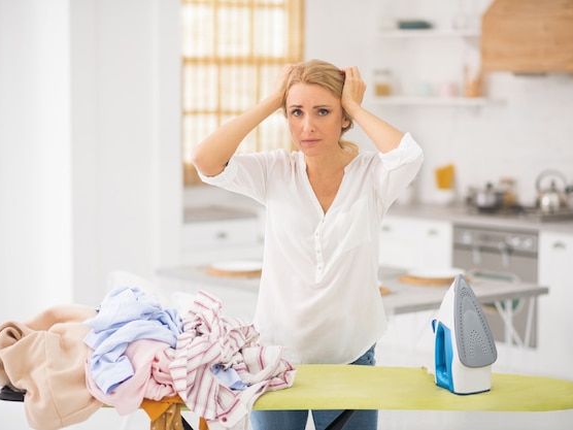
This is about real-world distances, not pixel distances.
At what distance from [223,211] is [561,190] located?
2.06m

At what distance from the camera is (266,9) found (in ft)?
22.9

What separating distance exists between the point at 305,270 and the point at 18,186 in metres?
3.37

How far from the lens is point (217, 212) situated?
257 inches

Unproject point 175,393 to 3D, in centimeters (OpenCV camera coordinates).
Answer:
(-26, 42, 250)

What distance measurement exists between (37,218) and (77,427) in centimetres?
132

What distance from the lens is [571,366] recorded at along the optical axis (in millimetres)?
5443

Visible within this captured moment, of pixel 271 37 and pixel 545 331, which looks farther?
pixel 271 37

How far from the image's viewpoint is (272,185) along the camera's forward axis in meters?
2.72

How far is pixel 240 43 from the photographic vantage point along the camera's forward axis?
692 centimetres

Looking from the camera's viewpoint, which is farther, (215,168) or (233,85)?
(233,85)

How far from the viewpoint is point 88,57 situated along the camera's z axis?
17.9ft

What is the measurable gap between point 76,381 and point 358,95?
1000 millimetres

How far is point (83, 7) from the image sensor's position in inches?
212

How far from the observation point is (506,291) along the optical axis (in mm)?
4326

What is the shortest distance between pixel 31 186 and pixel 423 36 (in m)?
2.72

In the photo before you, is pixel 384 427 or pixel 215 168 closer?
pixel 215 168

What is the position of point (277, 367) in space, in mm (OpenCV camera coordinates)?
(-21, 370, 2545)

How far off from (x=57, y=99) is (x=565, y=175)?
9.69 feet

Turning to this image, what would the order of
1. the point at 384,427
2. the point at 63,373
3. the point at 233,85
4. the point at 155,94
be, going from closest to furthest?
the point at 63,373, the point at 384,427, the point at 155,94, the point at 233,85

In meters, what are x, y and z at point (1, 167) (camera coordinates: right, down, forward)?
(-1.51, -0.25, 5.59)

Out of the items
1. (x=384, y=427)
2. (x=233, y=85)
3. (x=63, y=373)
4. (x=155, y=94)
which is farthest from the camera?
(x=233, y=85)

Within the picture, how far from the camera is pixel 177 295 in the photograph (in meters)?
3.67
